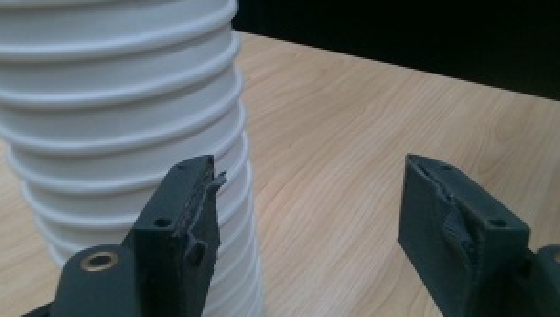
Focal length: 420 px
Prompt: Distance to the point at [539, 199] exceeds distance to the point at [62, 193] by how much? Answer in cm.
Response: 19 centimeters

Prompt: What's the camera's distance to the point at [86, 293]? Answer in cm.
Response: 6 centimeters

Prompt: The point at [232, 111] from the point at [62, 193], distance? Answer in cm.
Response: 6 centimeters

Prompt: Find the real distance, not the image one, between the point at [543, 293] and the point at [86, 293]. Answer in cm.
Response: 7 centimeters

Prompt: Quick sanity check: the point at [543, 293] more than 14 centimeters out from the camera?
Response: nope

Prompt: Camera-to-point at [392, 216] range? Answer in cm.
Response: 30 centimeters

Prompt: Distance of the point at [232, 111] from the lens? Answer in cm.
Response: 15 centimeters

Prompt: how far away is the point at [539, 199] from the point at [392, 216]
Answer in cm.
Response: 12 centimeters

